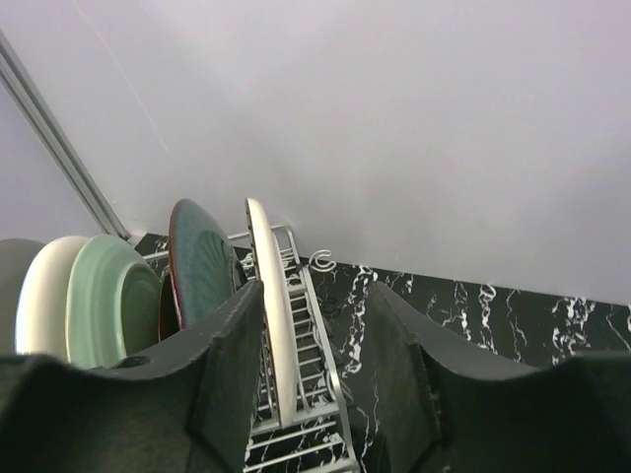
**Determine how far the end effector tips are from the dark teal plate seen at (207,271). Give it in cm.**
15.0

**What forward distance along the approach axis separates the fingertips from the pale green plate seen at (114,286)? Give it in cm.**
8.6

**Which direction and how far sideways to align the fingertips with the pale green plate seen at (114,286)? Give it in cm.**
left by 15.8

